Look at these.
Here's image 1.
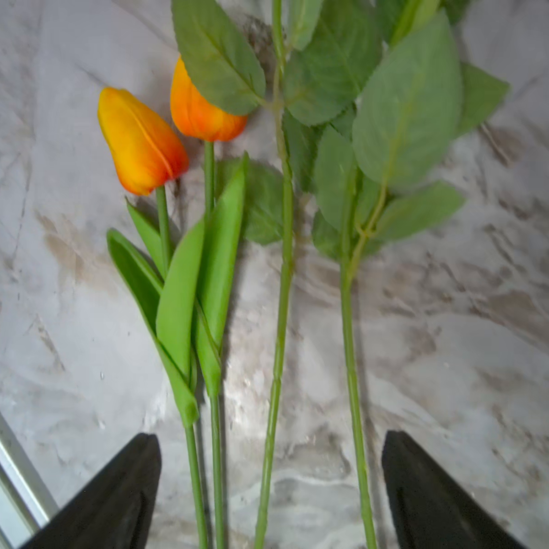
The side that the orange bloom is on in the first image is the left.
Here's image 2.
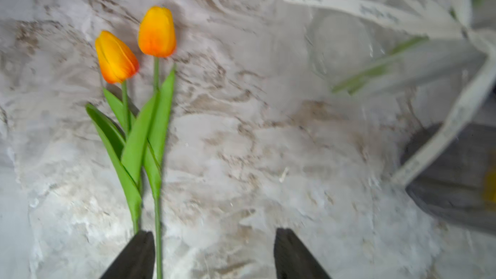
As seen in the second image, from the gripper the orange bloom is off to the left.
